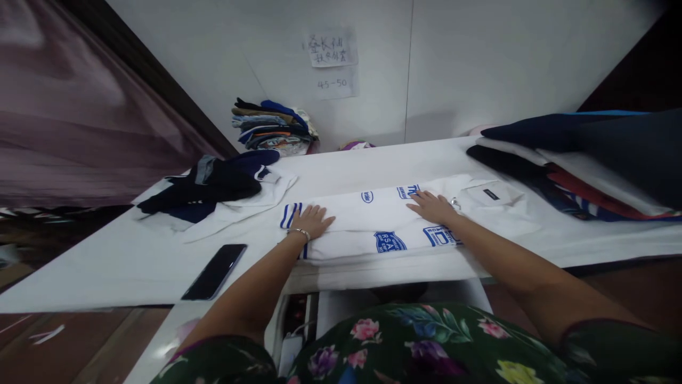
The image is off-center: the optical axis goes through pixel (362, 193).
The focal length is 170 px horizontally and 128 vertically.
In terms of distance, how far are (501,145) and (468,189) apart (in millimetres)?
254

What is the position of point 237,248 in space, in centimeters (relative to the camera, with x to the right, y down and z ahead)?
(-35.7, 21.1, 47.4)

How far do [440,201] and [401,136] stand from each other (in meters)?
1.29

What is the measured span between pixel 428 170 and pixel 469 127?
1261 millimetres

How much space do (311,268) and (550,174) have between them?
2.476 feet

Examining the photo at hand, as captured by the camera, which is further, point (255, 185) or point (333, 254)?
point (255, 185)

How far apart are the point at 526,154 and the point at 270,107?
4.706ft

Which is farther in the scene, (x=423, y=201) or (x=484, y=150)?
(x=484, y=150)

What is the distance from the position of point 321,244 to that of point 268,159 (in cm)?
70.2

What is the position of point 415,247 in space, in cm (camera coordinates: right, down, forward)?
(12.4, 16.8, 38.4)

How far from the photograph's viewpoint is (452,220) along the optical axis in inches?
15.63

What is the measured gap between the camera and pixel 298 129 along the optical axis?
1.11 metres

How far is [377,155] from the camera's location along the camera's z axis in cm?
77.3

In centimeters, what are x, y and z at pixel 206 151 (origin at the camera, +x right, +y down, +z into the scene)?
(-144.8, -50.5, 154.7)

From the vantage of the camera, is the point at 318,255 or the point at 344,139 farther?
the point at 344,139

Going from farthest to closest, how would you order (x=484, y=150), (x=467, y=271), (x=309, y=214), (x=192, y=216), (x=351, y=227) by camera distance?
(x=484, y=150)
(x=192, y=216)
(x=309, y=214)
(x=351, y=227)
(x=467, y=271)

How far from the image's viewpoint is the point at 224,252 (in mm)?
466

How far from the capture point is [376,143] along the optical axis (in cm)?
158.7

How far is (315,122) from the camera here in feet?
4.49

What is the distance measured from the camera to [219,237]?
52.1cm

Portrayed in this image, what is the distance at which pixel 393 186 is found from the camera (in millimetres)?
570

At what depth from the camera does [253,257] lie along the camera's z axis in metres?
0.44

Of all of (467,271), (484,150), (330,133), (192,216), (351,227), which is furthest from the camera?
(330,133)
